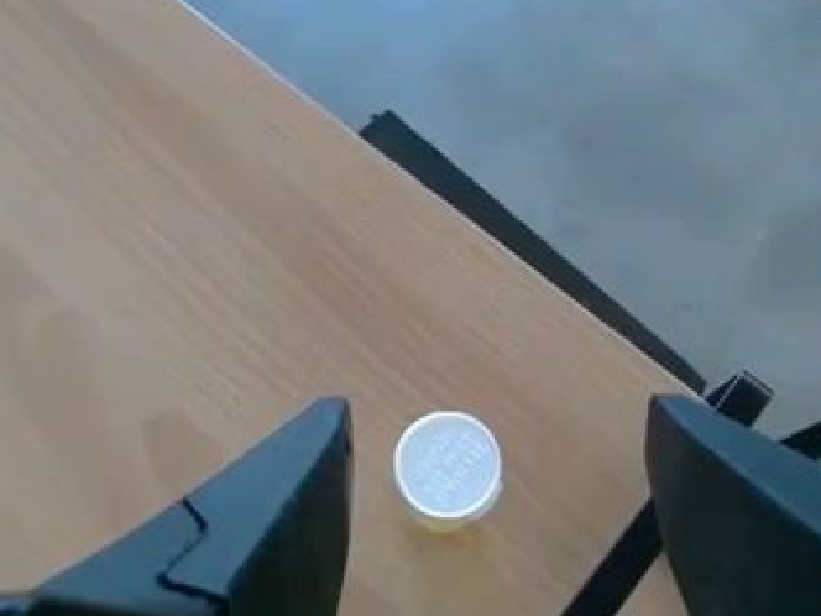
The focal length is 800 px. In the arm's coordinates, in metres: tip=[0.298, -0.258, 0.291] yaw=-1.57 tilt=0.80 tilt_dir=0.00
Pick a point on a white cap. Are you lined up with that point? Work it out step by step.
White cap: at (446, 458)
Where the gripper would land if it went straight down: (470, 563)
Offset right in the picture: about -0.008 m
Offset up in the picture: about 0.017 m
Picture right, in the arm's axes = (cos(yaw), sin(yaw)) = (cos(-1.57), sin(-1.57)) = (0.001, -1.000)
Picture up, in the arm's axes = (-sin(yaw), cos(yaw)) = (1.000, 0.001)
Move = offset right * picture right + offset up * picture up = -0.008 * (0.001, -1.000) + 0.017 * (1.000, 0.001) = (0.017, 0.008) m
Goal = tip + move = (0.298, -0.258) + (0.017, 0.008) = (0.315, -0.250) m
Distance to move = sqrt(0.017^2 + 0.008^2) = 0.019 m
Lined up (within 0.02 m)? 0.019 < 0.02, so yes
